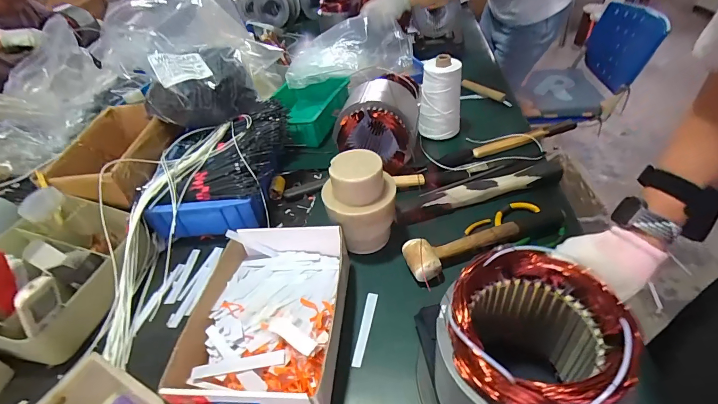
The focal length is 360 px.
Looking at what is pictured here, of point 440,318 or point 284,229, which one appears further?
point 284,229

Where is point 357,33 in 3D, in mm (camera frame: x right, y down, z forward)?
(-5, -465, 1002)

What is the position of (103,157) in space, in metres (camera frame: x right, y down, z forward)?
(-0.507, -0.088, 0.721)

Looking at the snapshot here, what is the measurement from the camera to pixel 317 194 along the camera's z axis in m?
0.736

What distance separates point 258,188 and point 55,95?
891mm

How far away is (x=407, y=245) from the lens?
0.547 m

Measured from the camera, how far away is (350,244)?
0.577 m

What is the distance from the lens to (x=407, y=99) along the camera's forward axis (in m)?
0.747

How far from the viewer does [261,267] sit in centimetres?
54.6

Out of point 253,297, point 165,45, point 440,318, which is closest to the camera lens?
point 440,318

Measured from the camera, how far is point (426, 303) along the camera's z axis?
520 millimetres

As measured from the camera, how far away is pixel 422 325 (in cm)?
47.4

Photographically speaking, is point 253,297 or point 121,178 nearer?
point 253,297

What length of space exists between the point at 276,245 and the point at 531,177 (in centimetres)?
46.5

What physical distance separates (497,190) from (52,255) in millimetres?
709

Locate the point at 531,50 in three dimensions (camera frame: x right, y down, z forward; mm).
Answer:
(634, -555, 1335)

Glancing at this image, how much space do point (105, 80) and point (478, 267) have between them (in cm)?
125.2

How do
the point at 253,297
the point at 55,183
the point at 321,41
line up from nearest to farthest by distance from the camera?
1. the point at 253,297
2. the point at 55,183
3. the point at 321,41

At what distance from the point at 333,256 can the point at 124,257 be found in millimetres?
328

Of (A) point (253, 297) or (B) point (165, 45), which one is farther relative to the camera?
(B) point (165, 45)

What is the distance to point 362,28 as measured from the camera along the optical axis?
1.019 metres

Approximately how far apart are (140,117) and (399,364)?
31.17 inches

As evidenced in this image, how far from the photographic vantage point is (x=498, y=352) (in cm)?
43.0
